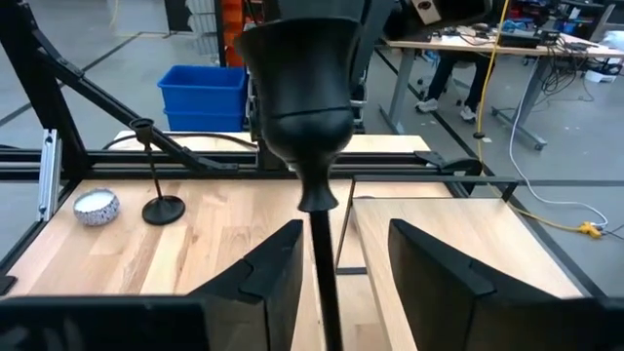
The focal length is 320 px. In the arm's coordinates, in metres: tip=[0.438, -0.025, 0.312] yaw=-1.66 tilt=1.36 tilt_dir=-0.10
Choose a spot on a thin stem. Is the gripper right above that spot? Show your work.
Thin stem: pixel (322, 273)
Spot straight below the gripper: (344, 231)
Error right in the picture: about -0.008 m
Error up in the picture: about -0.019 m
Picture right, in the arm's axes = (cos(yaw), sin(yaw)) = (cos(-1.66), sin(-1.66)) = (-0.089, -0.996)
Picture up, in the arm's axes = (-sin(yaw), cos(yaw)) = (0.996, -0.089)
Move = error right * picture right + error up * picture up = -0.008 * (-0.089, -0.996) + (-0.019) * (0.996, -0.089) = (-0.018, 0.010) m
Target = tip + move = (0.438, -0.025) + (-0.018, 0.010) = (0.420, -0.015) m
Length of the move = sqrt((-0.018)^2 + 0.010^2) = 0.021 m
Lined up (within 0.02 m)? 0.021 >= 0.02, so no
